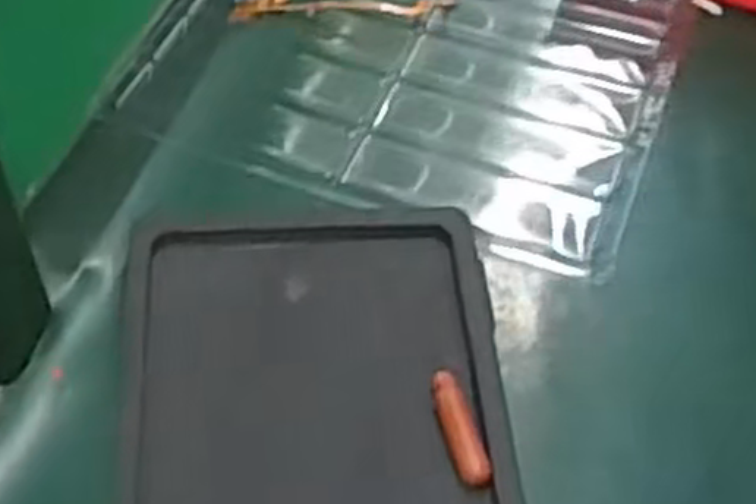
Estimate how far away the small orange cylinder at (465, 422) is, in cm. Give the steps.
Endpoints: (439, 370), (481, 490)
True span ≈ 5.1 cm
Span in pixels = √((481 − 439)² + (490 − 370)²) = 127 px
Focal length ≈ 1110 px
Distance from the camera = focal length × true span ÷ span in pixels = 1110 × 5.1 ÷ 127 = 44.6 cm
